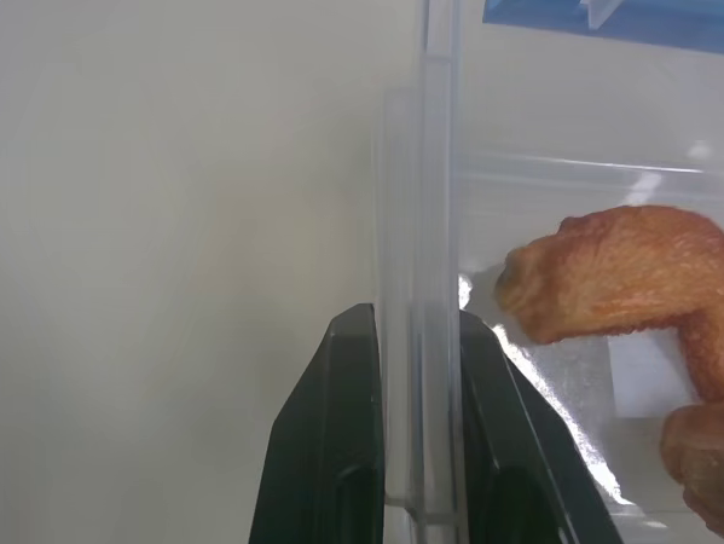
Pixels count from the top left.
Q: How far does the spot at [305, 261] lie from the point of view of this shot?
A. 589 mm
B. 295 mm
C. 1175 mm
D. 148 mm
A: D. 148 mm
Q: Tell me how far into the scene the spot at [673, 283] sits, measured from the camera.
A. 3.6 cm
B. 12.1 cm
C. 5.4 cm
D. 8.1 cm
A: B. 12.1 cm
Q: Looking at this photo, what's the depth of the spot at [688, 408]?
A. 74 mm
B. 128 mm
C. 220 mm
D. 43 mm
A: B. 128 mm
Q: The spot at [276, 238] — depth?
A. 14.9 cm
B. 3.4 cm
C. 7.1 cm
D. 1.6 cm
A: A. 14.9 cm
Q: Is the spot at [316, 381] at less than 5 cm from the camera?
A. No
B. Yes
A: A. No
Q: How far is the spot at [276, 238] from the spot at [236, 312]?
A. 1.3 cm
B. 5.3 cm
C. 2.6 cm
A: C. 2.6 cm
